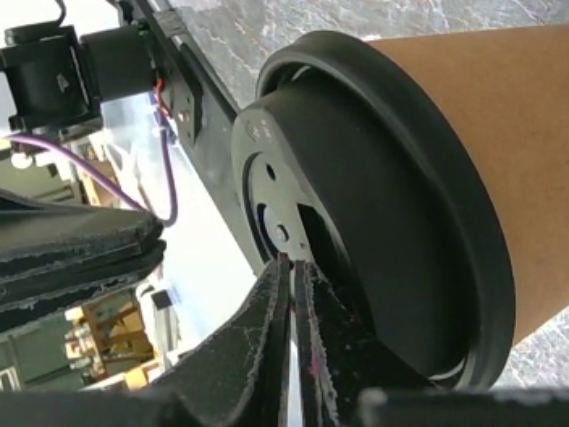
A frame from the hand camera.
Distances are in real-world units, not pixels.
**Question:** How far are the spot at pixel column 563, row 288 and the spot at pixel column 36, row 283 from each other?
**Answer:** 10.7 cm.

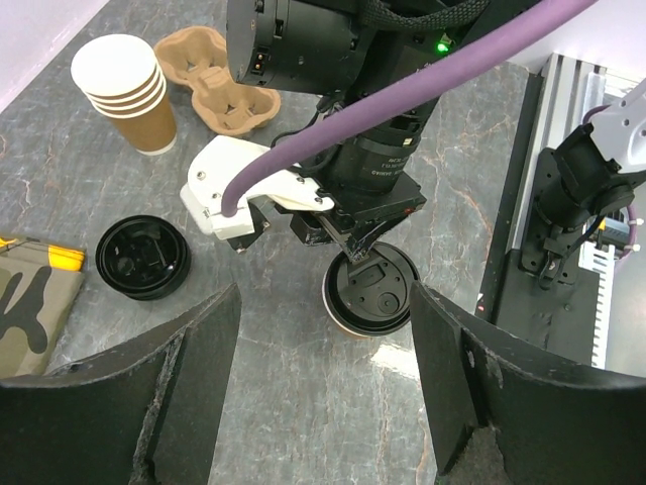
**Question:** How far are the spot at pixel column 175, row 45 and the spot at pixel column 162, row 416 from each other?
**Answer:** 62.3 cm.

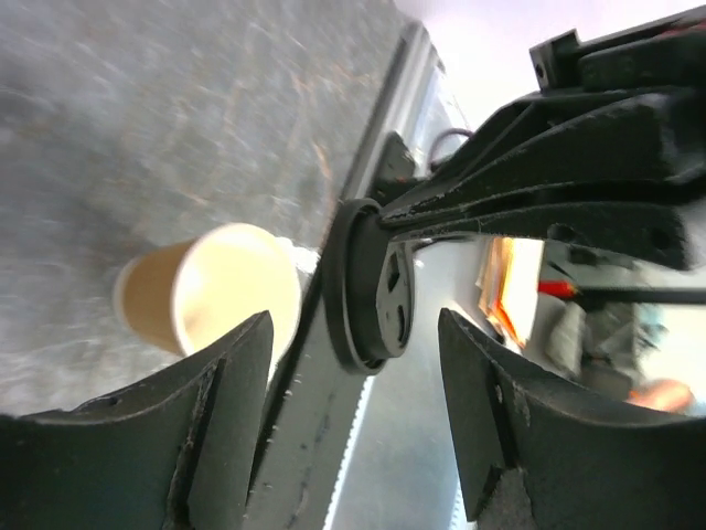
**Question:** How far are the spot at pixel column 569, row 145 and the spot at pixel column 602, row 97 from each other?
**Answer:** 1.8 cm.

